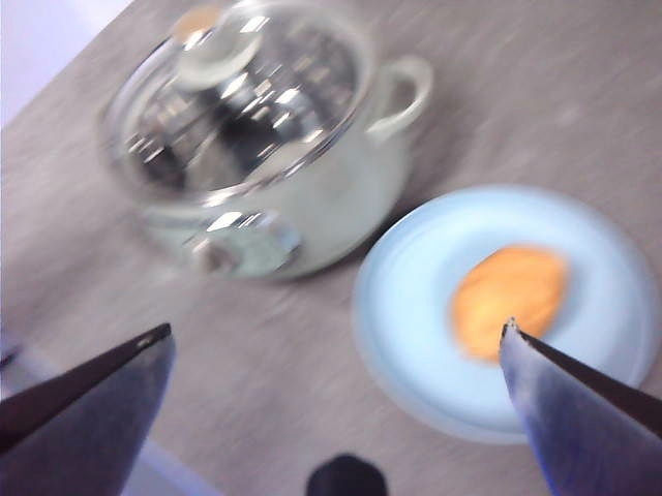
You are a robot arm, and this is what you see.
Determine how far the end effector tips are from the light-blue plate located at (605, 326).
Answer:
27.0 centimeters
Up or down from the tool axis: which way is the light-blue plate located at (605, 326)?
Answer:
down
